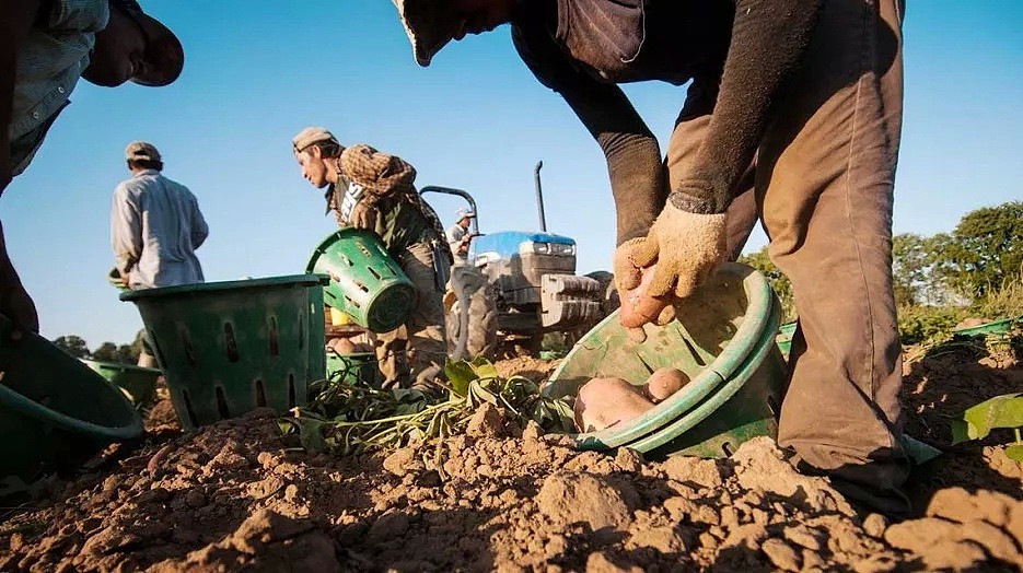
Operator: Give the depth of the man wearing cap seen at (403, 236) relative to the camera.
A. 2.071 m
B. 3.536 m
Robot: B
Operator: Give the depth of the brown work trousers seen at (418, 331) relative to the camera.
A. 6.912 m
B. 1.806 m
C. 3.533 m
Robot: C
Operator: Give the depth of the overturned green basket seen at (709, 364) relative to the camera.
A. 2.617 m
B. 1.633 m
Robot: B
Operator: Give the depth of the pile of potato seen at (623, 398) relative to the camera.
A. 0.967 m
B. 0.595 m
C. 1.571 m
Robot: C
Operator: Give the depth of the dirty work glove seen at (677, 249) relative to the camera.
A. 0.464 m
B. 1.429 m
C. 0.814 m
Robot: B
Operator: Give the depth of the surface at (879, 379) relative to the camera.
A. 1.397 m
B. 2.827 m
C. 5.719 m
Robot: A
